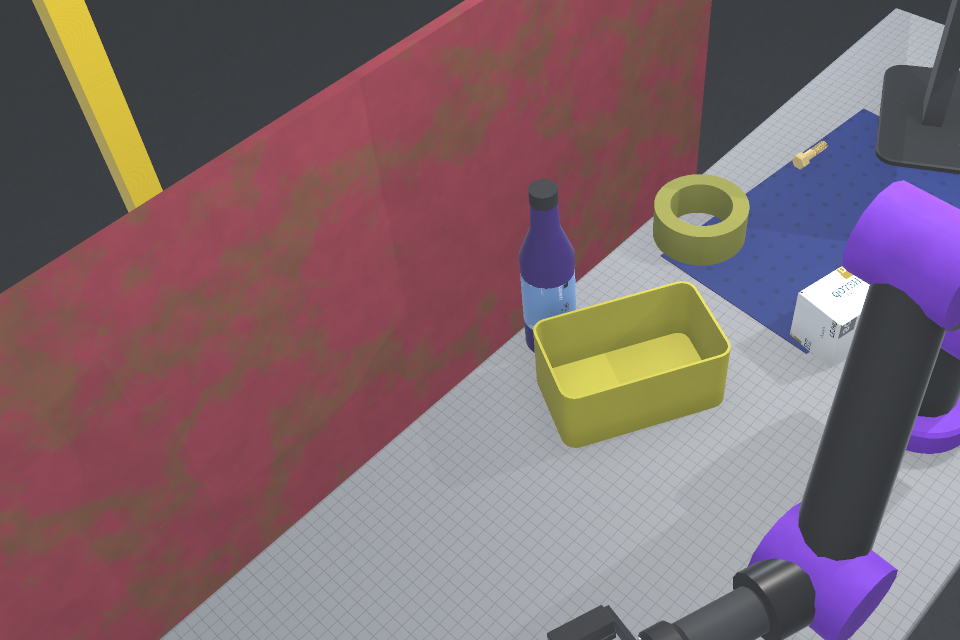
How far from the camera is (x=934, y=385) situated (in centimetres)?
102.4

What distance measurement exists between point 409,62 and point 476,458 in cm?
56.0

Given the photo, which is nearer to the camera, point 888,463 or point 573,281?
point 888,463

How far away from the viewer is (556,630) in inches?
35.11

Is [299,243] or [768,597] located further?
[299,243]

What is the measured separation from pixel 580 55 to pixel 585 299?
0.562 metres

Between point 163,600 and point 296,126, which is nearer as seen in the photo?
point 296,126

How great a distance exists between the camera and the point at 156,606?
60.89 inches

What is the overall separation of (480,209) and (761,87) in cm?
132.5

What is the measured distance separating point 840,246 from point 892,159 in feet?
0.573

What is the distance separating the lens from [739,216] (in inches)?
49.57

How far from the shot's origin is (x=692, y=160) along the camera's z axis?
2.129 m

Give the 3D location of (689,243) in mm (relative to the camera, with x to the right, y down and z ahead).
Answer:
(253, -92, 1253)

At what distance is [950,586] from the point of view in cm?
174.0

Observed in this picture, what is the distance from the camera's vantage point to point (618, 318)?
3.797 ft

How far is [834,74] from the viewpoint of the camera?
150.9 centimetres

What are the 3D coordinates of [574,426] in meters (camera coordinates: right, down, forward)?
(0.099, 0.111, 1.086)

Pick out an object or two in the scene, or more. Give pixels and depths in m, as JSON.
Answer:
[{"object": "bolt", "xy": [808, 155], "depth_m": 1.373}]
